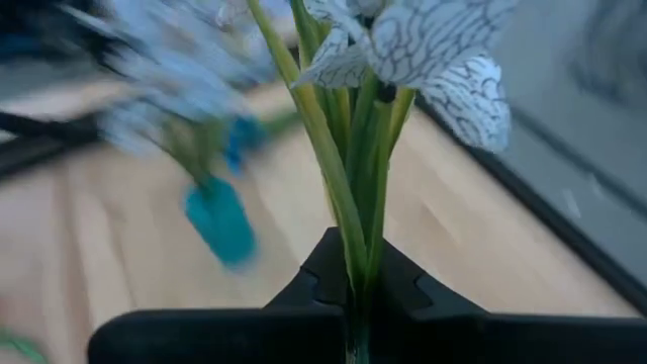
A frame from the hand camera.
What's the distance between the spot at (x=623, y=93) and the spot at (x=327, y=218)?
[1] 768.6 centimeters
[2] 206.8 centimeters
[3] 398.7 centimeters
2

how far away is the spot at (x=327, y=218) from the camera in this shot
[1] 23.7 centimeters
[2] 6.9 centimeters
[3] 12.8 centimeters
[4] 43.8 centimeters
4

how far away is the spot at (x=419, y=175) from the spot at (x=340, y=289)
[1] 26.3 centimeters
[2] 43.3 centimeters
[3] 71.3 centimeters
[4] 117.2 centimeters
2

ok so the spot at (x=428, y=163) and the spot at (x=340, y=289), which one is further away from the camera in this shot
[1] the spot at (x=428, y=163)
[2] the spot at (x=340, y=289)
1

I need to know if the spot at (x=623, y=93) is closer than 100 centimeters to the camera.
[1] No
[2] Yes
1

